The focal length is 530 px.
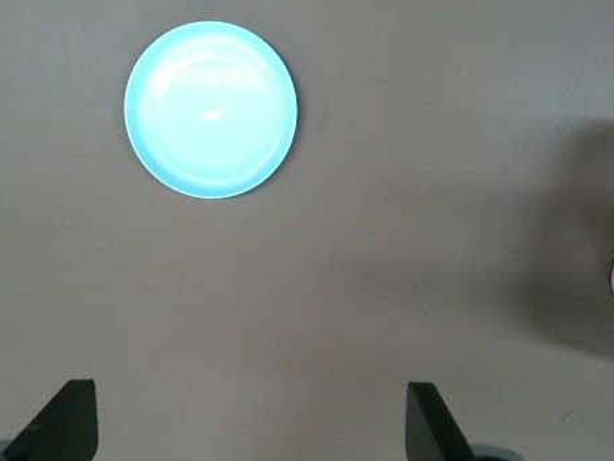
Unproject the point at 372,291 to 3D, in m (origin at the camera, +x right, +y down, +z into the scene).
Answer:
(0.074, 0.069, 0.607)

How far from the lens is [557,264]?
1.958 feet

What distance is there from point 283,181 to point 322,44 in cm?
15.2

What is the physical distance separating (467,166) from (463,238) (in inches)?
3.15

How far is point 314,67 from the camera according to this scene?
1.826ft

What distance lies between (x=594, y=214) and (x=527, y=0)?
0.784 feet

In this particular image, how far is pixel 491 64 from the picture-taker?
1.817 ft

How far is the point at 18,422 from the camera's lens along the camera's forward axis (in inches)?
25.52

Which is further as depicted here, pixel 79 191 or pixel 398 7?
pixel 79 191

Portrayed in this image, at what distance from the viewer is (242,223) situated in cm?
59.2

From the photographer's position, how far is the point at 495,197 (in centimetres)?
58.3

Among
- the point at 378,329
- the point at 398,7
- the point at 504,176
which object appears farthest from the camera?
the point at 378,329

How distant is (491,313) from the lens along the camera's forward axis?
0.61 metres

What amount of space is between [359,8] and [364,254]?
264 millimetres

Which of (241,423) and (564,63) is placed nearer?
(564,63)

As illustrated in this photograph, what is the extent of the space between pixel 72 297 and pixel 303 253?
279 mm

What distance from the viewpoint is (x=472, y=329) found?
0.61m

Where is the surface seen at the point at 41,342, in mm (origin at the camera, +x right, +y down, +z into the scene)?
(-322, 135, 626)

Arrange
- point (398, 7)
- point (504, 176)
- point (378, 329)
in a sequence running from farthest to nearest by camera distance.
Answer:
point (378, 329), point (504, 176), point (398, 7)

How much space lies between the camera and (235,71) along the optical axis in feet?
1.80

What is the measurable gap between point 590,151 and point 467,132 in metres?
0.13

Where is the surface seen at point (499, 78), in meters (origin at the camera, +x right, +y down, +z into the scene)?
(0.202, -0.161, 0.557)

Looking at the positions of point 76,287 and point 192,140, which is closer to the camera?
point 192,140
